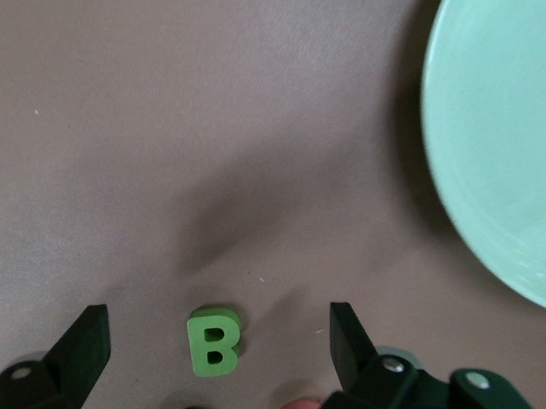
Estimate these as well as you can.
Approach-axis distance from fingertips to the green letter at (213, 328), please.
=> ~2.6 cm.
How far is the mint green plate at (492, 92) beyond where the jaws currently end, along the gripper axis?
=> ~2.0 cm.
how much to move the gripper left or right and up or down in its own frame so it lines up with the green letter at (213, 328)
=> Left: 0.5 cm, down: 2.2 cm.
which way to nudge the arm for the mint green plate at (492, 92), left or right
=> Right.
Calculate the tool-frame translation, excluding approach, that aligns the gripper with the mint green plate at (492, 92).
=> Right: 12.3 cm, up: 9.4 cm.
